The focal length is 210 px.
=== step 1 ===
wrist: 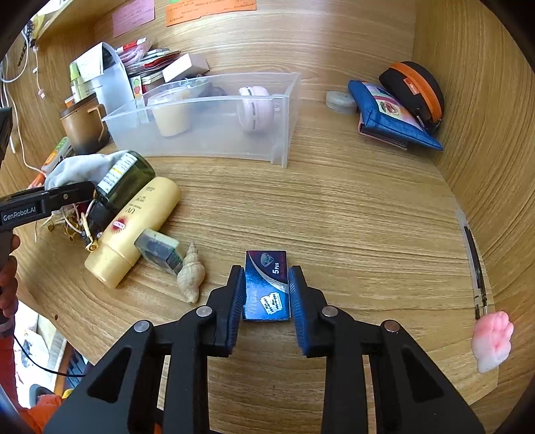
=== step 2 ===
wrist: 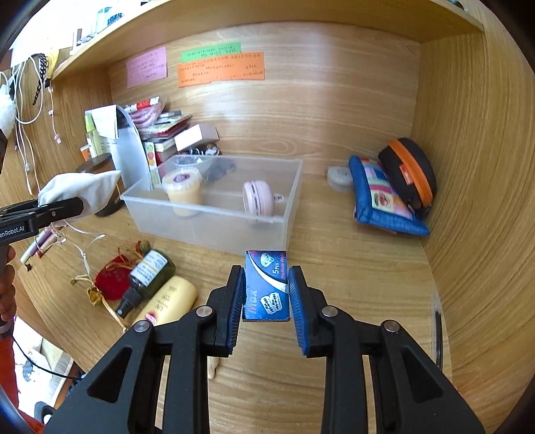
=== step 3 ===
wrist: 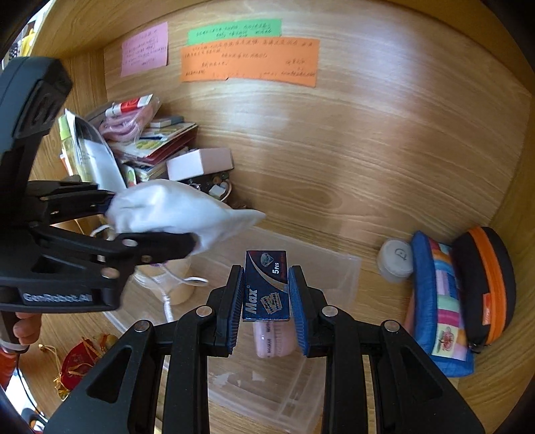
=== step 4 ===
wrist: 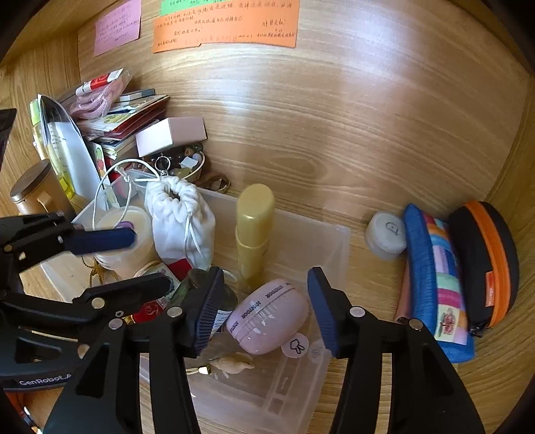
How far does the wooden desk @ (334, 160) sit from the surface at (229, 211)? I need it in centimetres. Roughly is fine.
Approximately 15 centimeters.

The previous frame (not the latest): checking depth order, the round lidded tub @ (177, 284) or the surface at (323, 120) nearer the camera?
The round lidded tub @ (177, 284) is closest.

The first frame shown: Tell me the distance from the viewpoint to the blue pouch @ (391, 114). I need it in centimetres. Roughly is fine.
Looks like 21 centimeters.

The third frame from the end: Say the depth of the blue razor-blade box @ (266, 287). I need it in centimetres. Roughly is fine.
Somewhere near 11 centimeters.

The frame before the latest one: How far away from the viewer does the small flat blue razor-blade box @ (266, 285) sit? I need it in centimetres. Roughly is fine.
11 centimeters from the camera.

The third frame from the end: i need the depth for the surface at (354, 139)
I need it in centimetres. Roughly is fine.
Close to 38 centimeters.

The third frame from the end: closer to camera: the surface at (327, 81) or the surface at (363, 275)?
The surface at (363, 275) is in front.

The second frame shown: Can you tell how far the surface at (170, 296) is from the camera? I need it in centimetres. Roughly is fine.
The camera is 19 centimeters from the surface at (170, 296).

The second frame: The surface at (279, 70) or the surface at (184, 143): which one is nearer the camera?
The surface at (279, 70) is the nearer one.

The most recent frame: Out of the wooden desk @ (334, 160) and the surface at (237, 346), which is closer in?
The closer one is the surface at (237, 346).

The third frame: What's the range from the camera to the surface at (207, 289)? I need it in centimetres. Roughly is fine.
Somewhere near 24 centimeters.

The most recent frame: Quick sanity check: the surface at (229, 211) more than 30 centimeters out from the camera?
no

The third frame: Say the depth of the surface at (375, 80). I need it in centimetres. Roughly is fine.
It's about 17 centimeters away.

